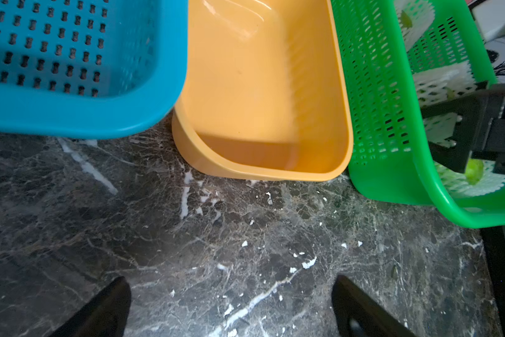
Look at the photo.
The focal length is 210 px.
Query: Say the move that gets the fingers lined up with the yellow tub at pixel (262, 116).
Result: Right: 3.7 centimetres, up: 3.2 centimetres
Query: Can you tell me the distance from the gripper's fingers to the green basket at pixel (394, 174)?
Result: 20.8 centimetres
Query: Alignment to the blue basket at pixel (65, 62), two components please: lateral and vertical.
Result: Left: 12.6 centimetres, up: 8.4 centimetres
Query: How far is it, along the gripper's heading, from the fingertips to the blue basket at pixel (65, 62)?
Result: 11.7 centimetres
Query: What's the z-distance of the yellow tub from the camera?
Result: 23.2 centimetres
